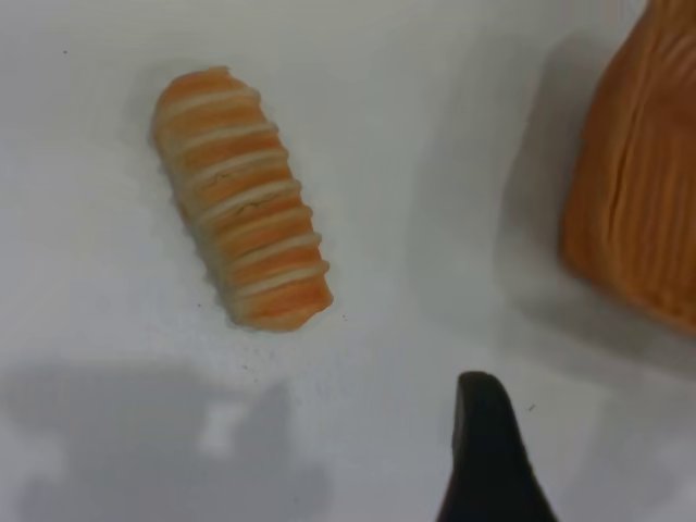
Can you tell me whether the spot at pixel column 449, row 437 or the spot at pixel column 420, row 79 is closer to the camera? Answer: The spot at pixel column 449, row 437
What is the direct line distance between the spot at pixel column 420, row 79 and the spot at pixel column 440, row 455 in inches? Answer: 12.5 in
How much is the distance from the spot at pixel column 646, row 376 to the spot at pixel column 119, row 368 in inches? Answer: 11.3 in
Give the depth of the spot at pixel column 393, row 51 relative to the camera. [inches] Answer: 15.0 in
